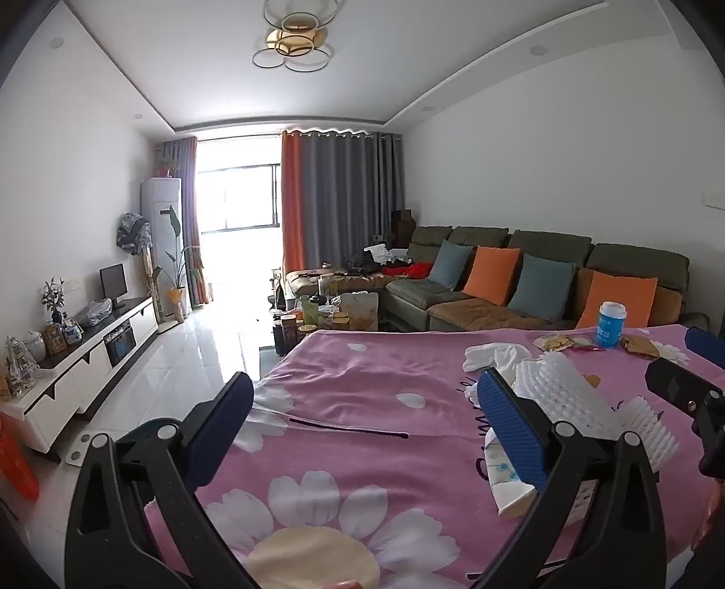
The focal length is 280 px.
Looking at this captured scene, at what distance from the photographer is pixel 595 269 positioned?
1234 millimetres

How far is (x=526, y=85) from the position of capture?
1582 millimetres

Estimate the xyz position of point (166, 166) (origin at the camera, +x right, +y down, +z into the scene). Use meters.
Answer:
(-2.501, -1.591, 2.579)

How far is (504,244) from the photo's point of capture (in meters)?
2.04

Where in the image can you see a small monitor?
[113,281]

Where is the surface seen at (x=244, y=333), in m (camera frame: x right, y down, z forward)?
(-1.144, 0.393, 2.456)

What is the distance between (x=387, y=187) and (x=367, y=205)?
408 mm

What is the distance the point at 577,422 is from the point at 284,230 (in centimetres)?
370.0

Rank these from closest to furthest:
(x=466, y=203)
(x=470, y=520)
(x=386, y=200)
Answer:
(x=470, y=520) → (x=466, y=203) → (x=386, y=200)

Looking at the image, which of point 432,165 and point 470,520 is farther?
point 432,165

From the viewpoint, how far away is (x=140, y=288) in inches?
91.87

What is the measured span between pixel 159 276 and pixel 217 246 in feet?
3.61

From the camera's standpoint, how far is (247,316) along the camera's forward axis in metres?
2.94

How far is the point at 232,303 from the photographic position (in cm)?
341.9

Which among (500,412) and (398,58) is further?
(398,58)

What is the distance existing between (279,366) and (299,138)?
3768mm

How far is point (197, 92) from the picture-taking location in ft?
6.00

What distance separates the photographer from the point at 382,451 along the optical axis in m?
0.22
